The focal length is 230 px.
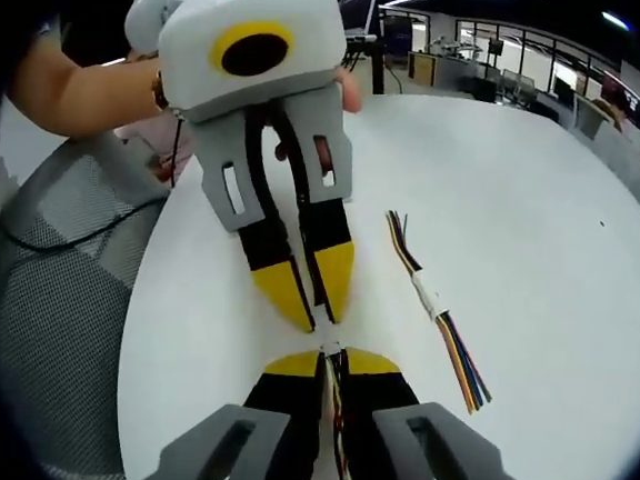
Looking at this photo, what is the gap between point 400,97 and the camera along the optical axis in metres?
0.471

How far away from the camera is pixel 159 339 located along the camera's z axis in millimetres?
137

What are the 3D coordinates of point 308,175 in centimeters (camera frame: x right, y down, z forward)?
(-0.6, -3.2, 11.3)

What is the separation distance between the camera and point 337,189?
11.5cm

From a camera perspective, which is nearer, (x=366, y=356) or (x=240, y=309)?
(x=366, y=356)

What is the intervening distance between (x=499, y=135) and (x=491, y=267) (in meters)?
0.349

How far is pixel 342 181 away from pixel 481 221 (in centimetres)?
15.1

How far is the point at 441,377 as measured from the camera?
104 mm

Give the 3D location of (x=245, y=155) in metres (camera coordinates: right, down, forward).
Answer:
(-0.037, -0.042, 0.107)

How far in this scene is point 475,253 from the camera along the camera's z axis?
0.157 meters

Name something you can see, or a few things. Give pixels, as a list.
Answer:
- spare cable (435, 307)

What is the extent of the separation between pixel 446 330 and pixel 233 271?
0.512ft

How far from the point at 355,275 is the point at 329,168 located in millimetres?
77

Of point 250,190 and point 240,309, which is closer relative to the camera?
point 250,190

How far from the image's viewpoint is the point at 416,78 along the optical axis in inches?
139.73

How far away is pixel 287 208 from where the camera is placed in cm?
21.7

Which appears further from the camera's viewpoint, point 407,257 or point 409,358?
point 407,257

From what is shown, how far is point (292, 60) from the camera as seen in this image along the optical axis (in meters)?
0.070
